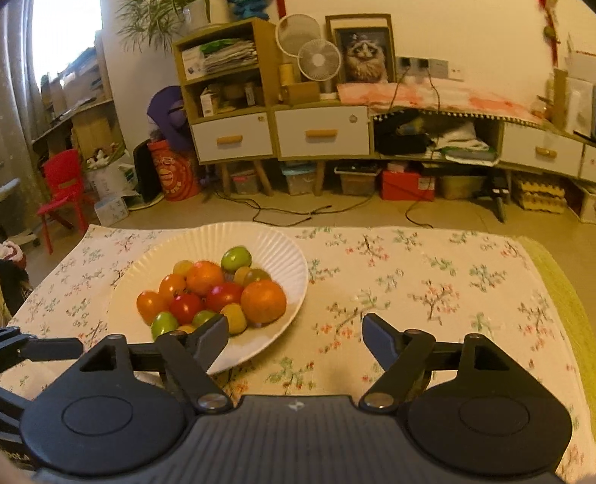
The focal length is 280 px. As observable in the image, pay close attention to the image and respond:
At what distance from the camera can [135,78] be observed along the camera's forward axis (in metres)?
1.295

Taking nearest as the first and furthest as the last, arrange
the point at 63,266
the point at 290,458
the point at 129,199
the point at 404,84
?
the point at 290,458, the point at 63,266, the point at 404,84, the point at 129,199

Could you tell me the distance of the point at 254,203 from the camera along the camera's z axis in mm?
1254

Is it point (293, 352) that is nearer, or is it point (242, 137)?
point (293, 352)

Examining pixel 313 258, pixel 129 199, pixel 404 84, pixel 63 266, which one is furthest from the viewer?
pixel 129 199

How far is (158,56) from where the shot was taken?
119.8cm

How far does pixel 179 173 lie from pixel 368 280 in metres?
1.323

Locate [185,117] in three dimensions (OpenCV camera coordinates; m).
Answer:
(-0.530, -0.595, 1.173)

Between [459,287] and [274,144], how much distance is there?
0.996m

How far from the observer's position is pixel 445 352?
79 mm

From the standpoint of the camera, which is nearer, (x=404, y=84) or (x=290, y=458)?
(x=290, y=458)

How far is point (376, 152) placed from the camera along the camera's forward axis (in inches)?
40.77

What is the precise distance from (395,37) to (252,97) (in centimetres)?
70.7

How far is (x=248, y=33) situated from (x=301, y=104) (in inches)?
15.90

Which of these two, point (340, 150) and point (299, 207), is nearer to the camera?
point (340, 150)

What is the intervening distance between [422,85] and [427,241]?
36.73 inches

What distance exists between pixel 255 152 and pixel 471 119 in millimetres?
919

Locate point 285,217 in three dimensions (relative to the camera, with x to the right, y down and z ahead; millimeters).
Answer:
(-48, -96, 1108)

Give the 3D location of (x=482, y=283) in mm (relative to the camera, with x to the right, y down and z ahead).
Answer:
(200, 42, 256)

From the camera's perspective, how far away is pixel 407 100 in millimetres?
894

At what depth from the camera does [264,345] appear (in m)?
0.196

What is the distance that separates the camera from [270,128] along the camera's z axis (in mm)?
1073

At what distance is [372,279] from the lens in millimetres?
289
